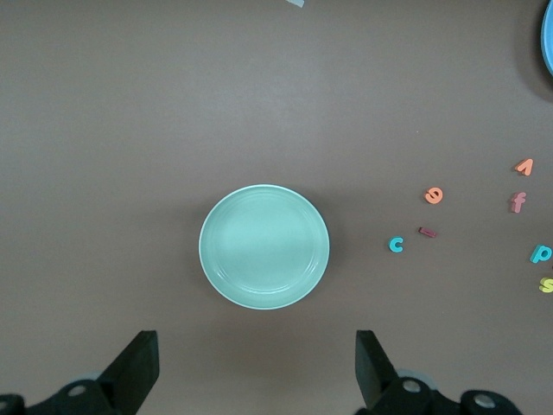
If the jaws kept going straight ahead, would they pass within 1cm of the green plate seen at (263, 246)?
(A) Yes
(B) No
B
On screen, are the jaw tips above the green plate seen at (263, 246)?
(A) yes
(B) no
B
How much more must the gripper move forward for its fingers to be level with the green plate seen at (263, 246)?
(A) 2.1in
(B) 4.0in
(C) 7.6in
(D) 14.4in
D
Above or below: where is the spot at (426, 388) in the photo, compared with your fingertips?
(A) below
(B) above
A
